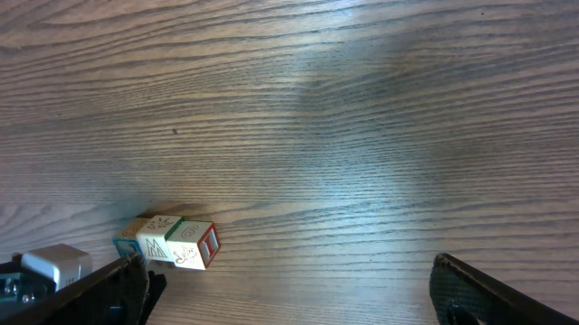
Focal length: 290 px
**Question:** Does the blue-faced cube @ (157, 229) lie on the left-hand or right-hand side of the gripper?
**Answer:** Left.

**Question:** The blue-faced cube @ (157, 229): how far in front of the fingers, along the direction the hand points? Roughly is fine.
**Answer:** Approximately 13 centimetres.

